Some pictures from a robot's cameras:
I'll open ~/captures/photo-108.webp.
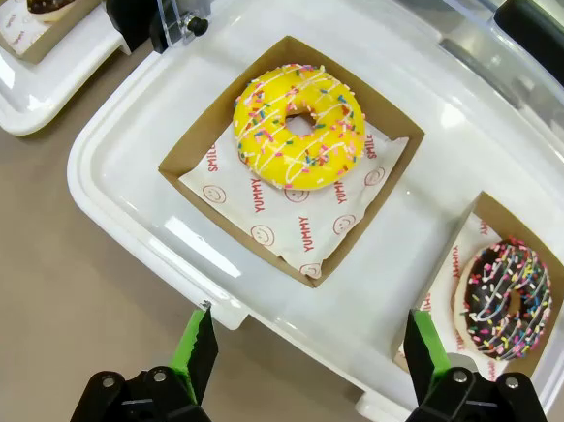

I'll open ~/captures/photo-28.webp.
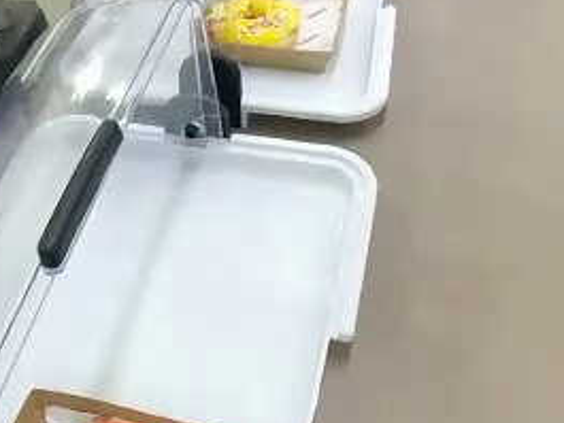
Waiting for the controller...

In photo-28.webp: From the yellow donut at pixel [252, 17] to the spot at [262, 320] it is 13.2 in.
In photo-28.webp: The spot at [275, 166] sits 24.8 in from the camera.
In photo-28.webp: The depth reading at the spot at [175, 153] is 25.4 in.
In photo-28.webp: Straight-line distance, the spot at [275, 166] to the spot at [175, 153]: 3.4 in.
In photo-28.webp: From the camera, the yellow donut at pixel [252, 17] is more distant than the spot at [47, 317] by 8.0 in.
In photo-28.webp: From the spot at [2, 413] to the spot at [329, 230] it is 11.0 in.
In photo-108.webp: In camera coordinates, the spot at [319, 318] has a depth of 9.5 in.
